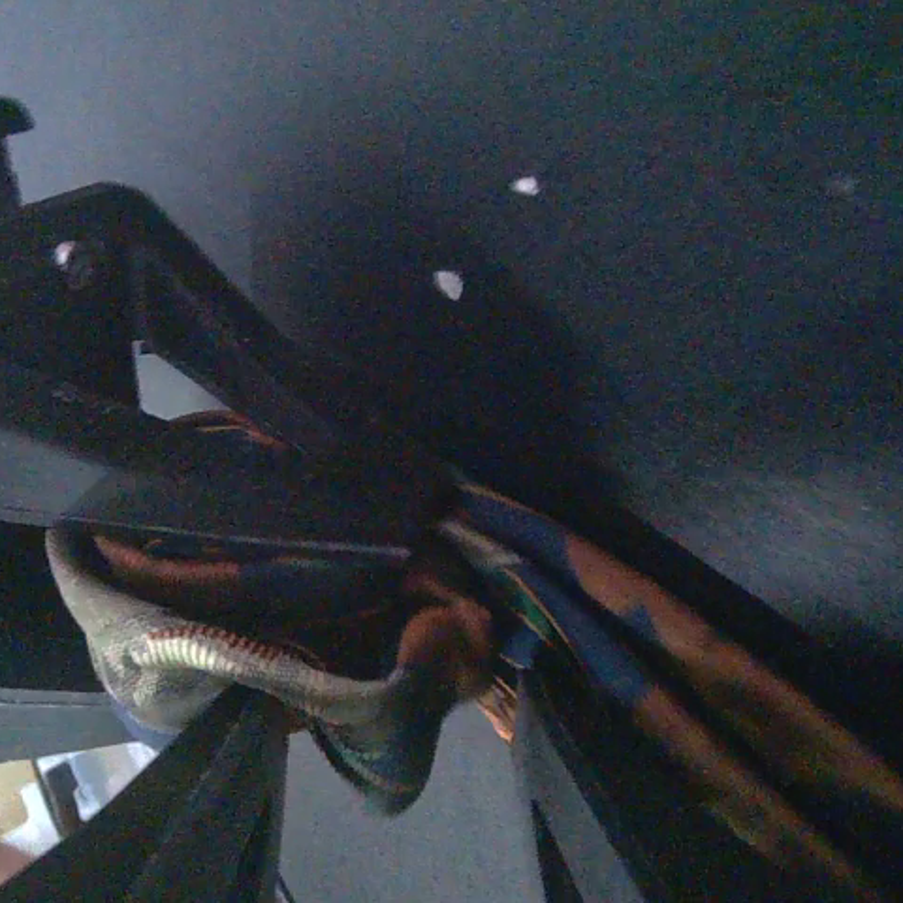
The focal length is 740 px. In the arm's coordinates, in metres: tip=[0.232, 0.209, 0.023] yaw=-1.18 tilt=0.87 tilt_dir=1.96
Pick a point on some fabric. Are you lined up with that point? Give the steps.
Fabric: pixel (369, 648)
Going straight down, the gripper lands at: (401, 710)
Error right in the picture ≈ -0.002 m
Error up in the picture ≈ 0.011 m
Picture right, in the arm's axes = (cos(yaw), sin(yaw)) = (cos(-1.18), sin(-1.18)) = (0.381, -0.925)
Picture up, in the arm's axes = (-sin(yaw), cos(yaw)) = (0.925, 0.381)
Move = error right × picture right + error up × picture up = -0.002 × (0.381, -0.925) + 0.011 × (0.925, 0.381) = (0.009, 0.006) m
New position = tip + move = (0.232, 0.209) + (0.009, 0.006) = (0.241, 0.215) m
Distance to move = √(0.009² + 0.006²) = 0.011 m
Lined up (within 0.02 m)? 0.011 < 0.02, so yes
